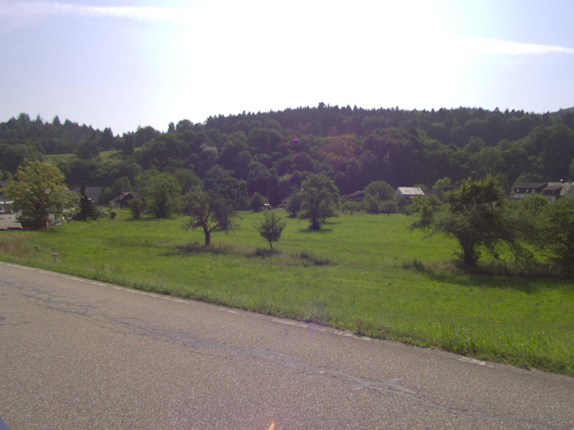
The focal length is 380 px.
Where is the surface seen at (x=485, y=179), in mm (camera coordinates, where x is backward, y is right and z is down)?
(-31181, 16024, -2776)

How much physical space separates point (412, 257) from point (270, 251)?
15.6m

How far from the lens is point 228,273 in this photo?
30630mm

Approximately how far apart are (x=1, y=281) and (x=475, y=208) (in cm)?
3341

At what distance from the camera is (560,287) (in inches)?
1065

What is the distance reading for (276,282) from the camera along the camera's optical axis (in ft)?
92.5

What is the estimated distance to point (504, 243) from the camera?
30487 mm

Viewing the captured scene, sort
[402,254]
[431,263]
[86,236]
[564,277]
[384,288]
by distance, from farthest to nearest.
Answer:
[86,236]
[402,254]
[431,263]
[564,277]
[384,288]

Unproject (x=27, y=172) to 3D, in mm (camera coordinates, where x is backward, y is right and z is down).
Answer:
(-59044, -40008, -6410)

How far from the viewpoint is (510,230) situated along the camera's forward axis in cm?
2947

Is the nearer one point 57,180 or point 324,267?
point 324,267

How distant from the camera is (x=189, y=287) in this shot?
995 inches

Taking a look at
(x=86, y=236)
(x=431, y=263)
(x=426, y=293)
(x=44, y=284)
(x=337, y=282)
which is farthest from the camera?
(x=86, y=236)

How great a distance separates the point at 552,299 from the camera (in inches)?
918

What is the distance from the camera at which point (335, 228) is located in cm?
7677

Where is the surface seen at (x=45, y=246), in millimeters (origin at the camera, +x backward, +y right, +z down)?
(-41847, -26462, 3379)

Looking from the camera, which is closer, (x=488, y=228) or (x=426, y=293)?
(x=426, y=293)

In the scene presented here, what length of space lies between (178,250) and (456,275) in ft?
95.7

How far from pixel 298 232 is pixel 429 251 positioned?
29.7 m

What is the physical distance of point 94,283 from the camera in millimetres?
10769

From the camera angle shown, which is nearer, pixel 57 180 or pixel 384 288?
pixel 384 288

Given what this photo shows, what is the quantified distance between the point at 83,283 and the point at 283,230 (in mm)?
30777

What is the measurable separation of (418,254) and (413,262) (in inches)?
379
